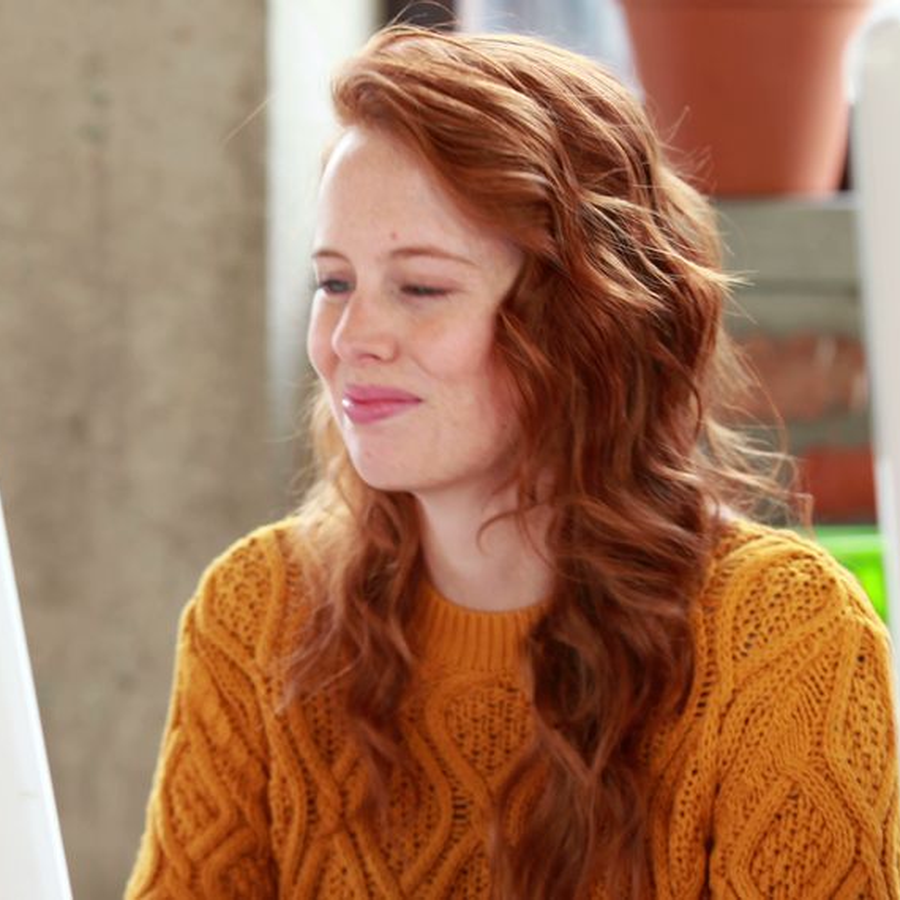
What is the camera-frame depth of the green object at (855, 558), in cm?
285.2
